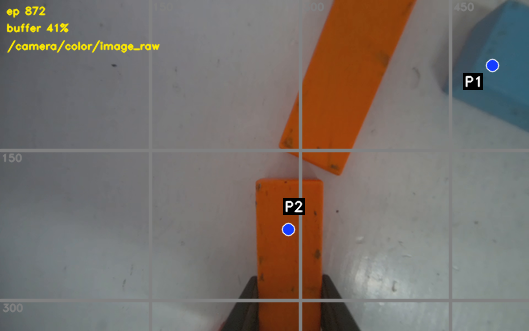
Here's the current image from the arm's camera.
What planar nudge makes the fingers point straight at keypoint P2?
Slide 0.1in right and 1.4in up.
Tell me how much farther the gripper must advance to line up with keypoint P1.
Approximately 0.6in.
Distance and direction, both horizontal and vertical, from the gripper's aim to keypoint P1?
Move 3.0in right and 3.6in up to align with keypoint P1.
